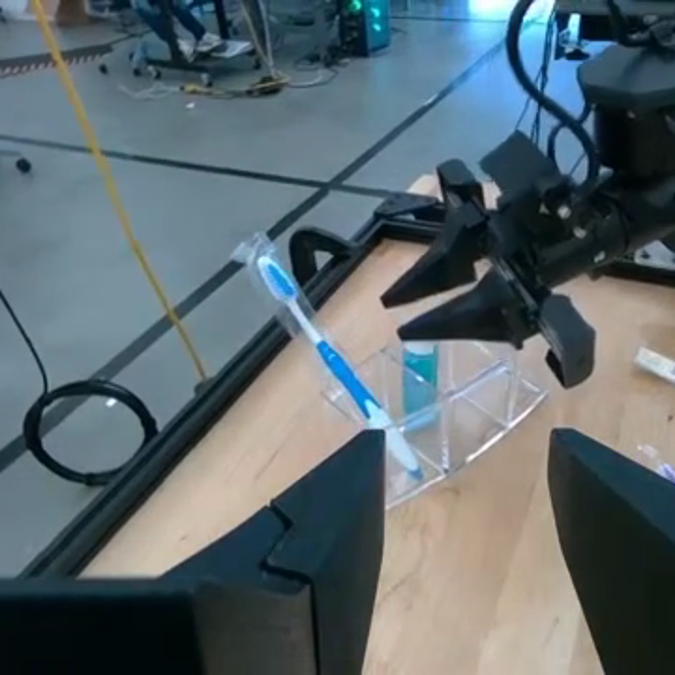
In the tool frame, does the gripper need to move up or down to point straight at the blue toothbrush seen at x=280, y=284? down
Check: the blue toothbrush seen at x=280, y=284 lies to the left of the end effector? yep
